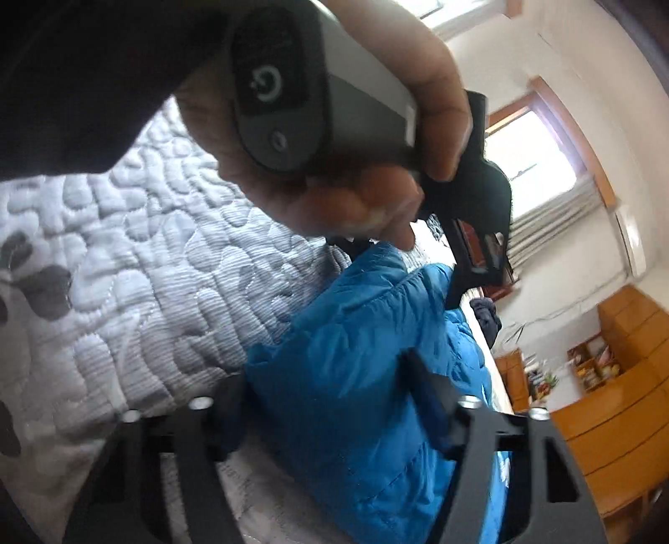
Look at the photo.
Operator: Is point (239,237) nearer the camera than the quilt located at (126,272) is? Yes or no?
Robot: No.
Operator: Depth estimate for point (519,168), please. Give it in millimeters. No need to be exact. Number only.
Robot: 2057
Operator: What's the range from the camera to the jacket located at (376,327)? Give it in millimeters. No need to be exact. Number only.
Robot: 114
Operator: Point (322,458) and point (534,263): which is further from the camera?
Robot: point (534,263)
